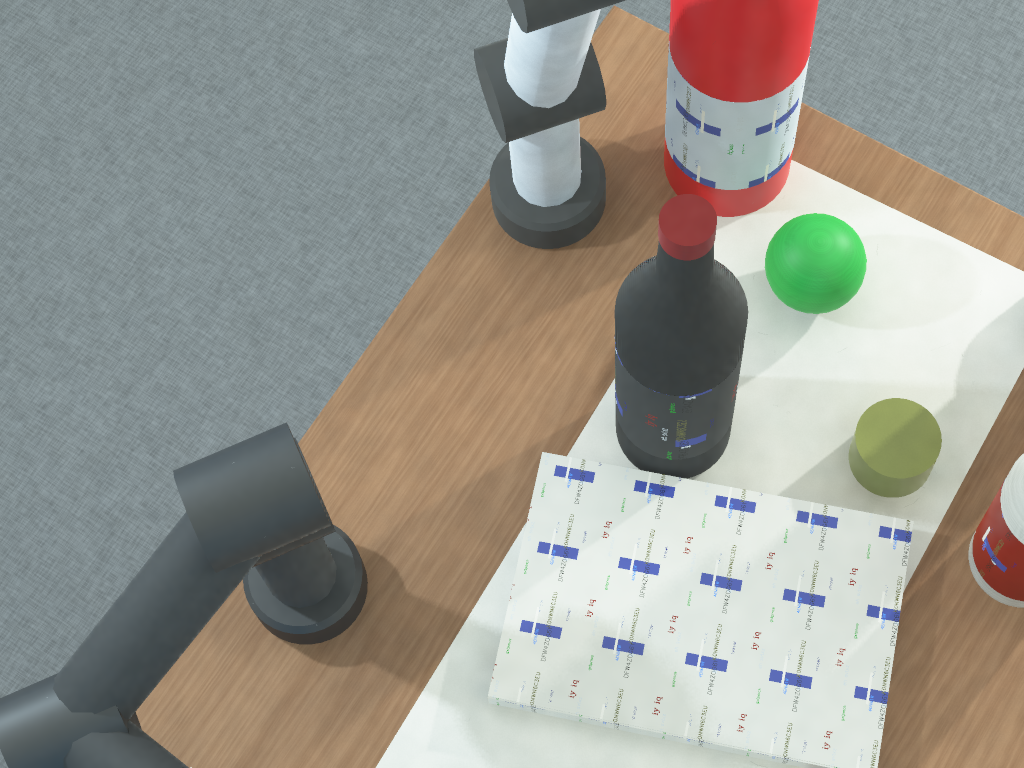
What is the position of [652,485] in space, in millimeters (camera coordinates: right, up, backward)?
(91, -65, -1221)

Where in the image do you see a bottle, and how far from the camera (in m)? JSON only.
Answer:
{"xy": [679, 347], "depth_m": 1.053}

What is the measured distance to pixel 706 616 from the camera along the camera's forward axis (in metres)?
1.187

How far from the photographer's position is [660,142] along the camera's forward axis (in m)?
1.333

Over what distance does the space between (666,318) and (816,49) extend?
3.702ft

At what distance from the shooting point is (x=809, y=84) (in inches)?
81.62

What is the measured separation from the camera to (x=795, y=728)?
1158 mm

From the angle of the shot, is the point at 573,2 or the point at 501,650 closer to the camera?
the point at 573,2

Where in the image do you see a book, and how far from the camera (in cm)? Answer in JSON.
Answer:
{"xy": [704, 614], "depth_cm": 118.7}

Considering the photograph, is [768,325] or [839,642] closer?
[839,642]

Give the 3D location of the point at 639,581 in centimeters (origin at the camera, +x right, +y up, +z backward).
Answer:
(8.1, -12.5, -119.8)

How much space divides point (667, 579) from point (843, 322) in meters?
0.221

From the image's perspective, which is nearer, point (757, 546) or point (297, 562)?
point (297, 562)

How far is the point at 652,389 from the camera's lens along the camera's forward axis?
110.1 cm

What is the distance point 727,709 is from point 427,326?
0.330 m

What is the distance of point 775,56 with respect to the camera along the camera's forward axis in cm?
112.1

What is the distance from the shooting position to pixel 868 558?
1.195 metres

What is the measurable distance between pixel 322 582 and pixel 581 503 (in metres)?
0.176

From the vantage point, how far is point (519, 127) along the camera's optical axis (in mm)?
1154
